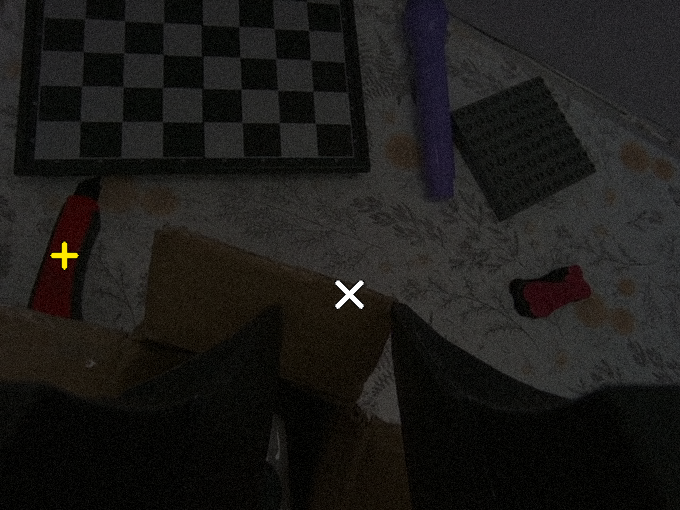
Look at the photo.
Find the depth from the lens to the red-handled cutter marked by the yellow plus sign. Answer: 35.0 centimetres
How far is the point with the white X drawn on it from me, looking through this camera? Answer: 15.2 centimetres
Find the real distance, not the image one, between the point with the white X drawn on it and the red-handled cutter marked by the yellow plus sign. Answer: 30.9 centimetres
